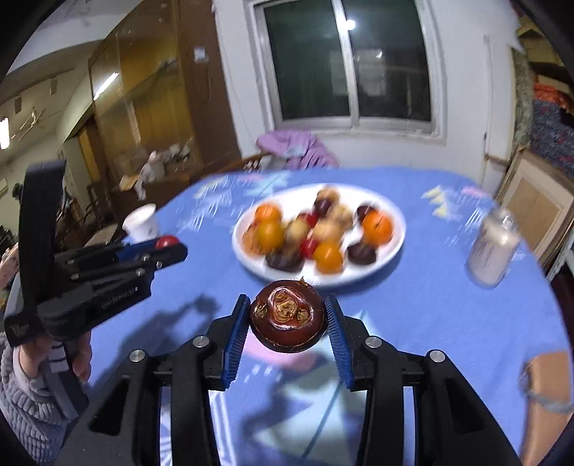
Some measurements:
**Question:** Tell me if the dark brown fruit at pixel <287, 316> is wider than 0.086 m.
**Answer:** no

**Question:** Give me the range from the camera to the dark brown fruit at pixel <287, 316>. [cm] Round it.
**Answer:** 11

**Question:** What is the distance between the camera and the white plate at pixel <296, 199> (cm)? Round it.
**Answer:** 42

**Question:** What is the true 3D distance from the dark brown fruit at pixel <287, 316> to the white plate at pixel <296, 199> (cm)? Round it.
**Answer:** 34

